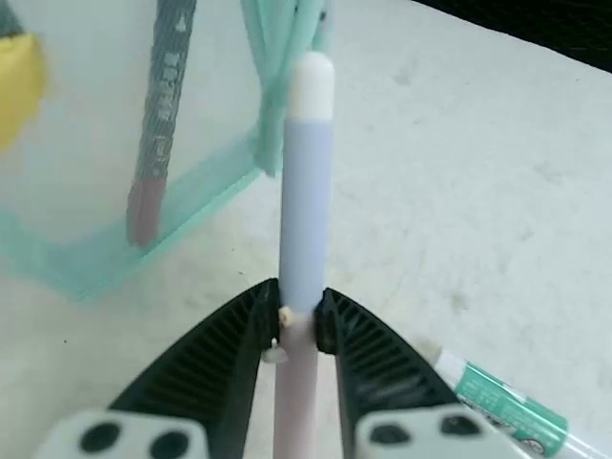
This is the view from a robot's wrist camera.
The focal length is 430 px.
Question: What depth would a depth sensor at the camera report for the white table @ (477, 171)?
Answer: 11.6 in.

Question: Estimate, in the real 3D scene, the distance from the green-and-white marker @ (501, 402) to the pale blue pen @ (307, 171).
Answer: 5.9 in.

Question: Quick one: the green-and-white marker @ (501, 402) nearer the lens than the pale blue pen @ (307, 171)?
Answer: No.

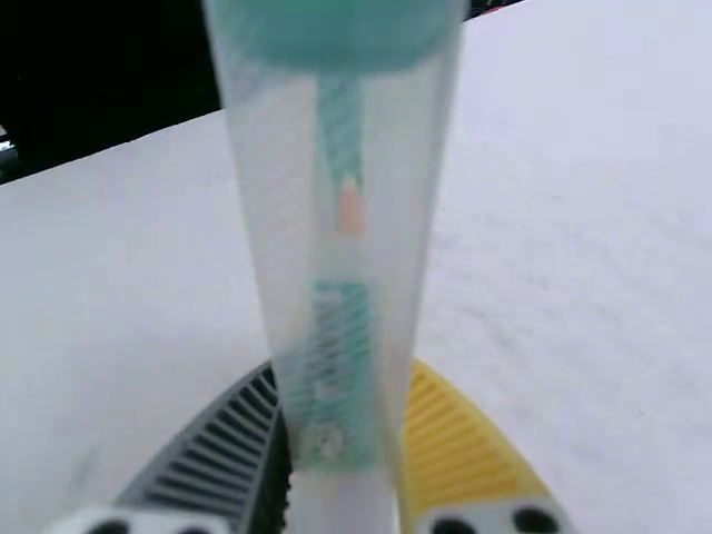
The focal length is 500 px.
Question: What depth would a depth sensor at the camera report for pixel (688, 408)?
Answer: 9.5 in.

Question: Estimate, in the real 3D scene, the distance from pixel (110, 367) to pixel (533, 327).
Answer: 9.6 in.

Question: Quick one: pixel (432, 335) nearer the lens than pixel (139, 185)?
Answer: Yes.

